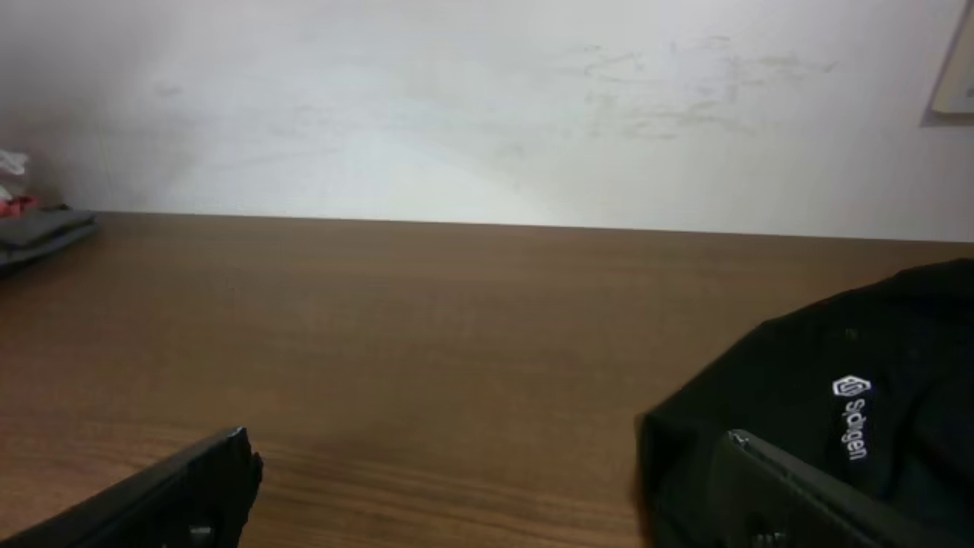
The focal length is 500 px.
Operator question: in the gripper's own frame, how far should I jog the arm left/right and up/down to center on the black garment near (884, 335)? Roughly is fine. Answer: Aligning the claw with the black garment near (884, 335) in the tool frame takes 12 inches to the right and 5 inches down.
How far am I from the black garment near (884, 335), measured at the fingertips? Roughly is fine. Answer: The fingertips are 16 inches from the black garment near (884, 335).
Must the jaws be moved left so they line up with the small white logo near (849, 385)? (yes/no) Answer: No
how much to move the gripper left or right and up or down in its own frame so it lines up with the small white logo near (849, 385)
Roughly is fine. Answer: The sideways and vertical offset from the gripper's axis to the small white logo near (849, 385) is 10 inches to the right and 6 inches down.
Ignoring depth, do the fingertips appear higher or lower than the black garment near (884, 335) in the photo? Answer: In the photo, the fingertips appear lower than the black garment near (884, 335).
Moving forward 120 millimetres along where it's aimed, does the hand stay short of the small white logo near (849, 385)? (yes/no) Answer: Yes
